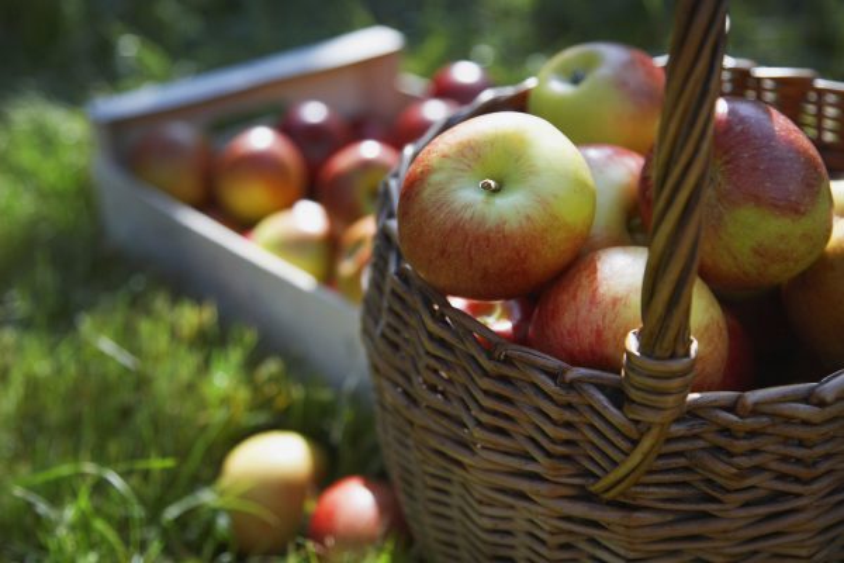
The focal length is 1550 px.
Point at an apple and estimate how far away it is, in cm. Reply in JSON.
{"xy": [616, 311], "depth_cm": 61.6}
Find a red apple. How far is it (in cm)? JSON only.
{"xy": [495, 207], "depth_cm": 62.7}
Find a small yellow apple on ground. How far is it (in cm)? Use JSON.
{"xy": [269, 489], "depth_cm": 78.3}
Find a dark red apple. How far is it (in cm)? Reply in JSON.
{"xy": [758, 200], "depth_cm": 63.1}
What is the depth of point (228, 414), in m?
0.850
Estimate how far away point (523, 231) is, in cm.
62.4
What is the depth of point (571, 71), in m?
0.783
